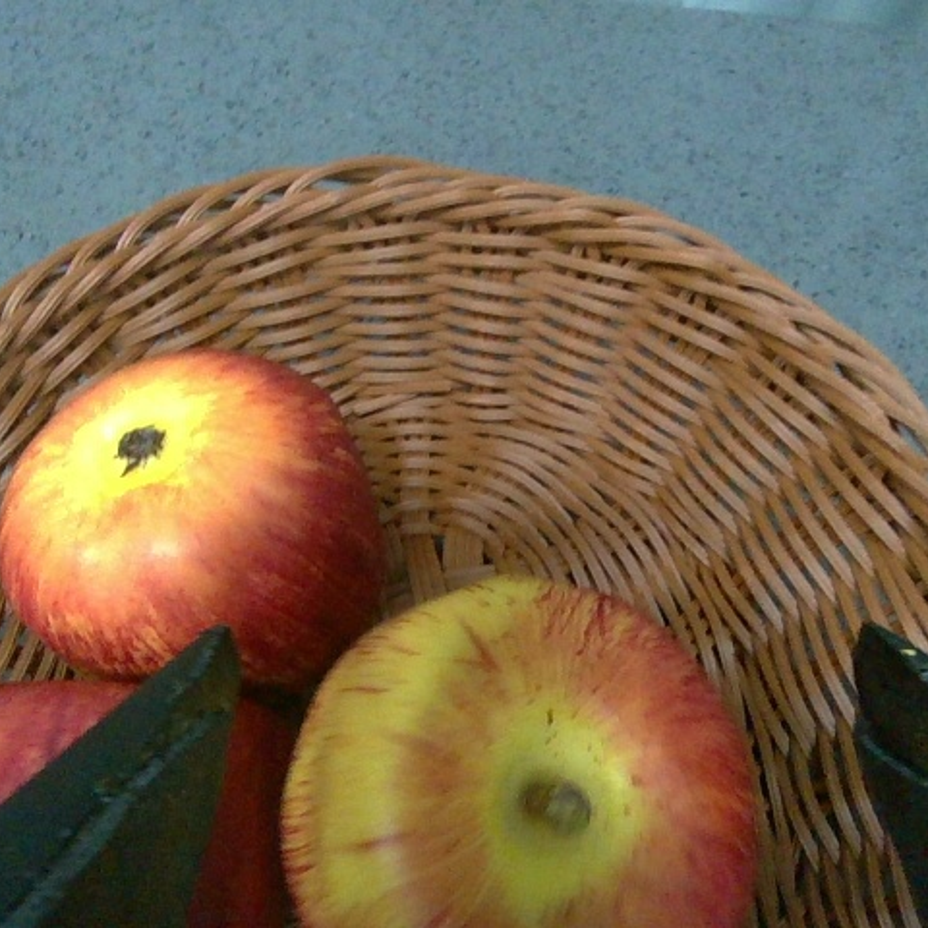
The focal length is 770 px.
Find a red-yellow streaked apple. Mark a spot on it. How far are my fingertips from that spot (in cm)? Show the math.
Where the fingertips would meet: pixel (530, 637), depth ~ 10.2 cm
Red-yellow streaked apple: pixel (522, 776), depth ~ 11.2 cm
Forward = object depth - fingertip depth = 11.2 - 10.2 = 1.0 cm
Right of the fingertips ~ 0.0 cm
Down from the fingertips ~ 2.3 cm
Total distance = sqrt(forward**2 + right**2 + down**2) = sqrt(1.0**2 + 0.0**2 + 2.3**2) = 2.5 cm
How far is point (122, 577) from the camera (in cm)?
12.5
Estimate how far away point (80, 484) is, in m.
0.131
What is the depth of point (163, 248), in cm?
17.1
